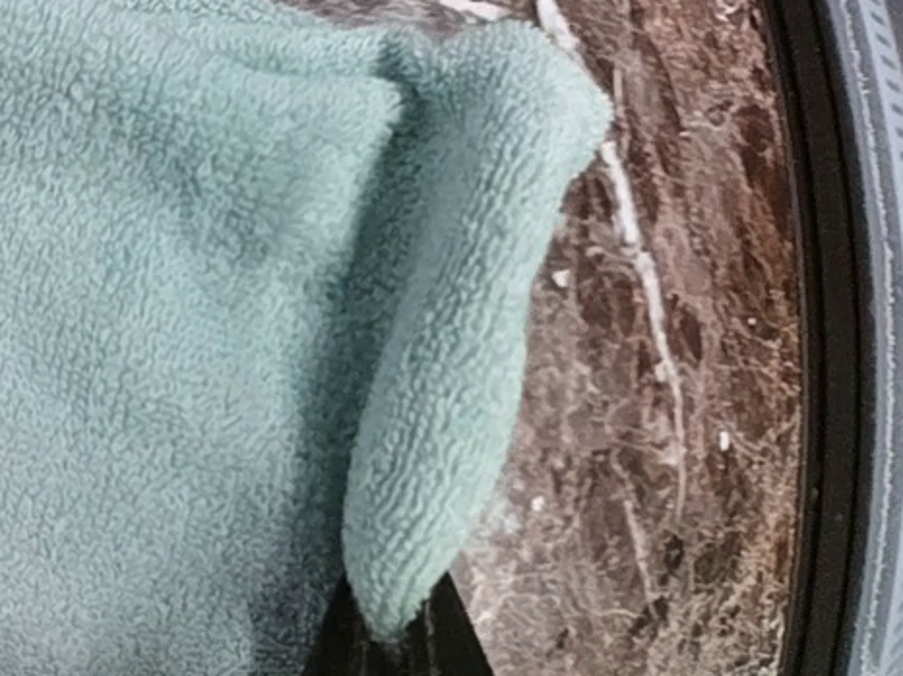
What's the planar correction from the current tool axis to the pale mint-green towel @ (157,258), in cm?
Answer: Move 3.3 centimetres to the left and 4.9 centimetres up.
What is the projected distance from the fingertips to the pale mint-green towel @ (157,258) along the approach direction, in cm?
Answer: 1.7 centimetres in the pointing direction.
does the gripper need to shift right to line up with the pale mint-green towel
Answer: no
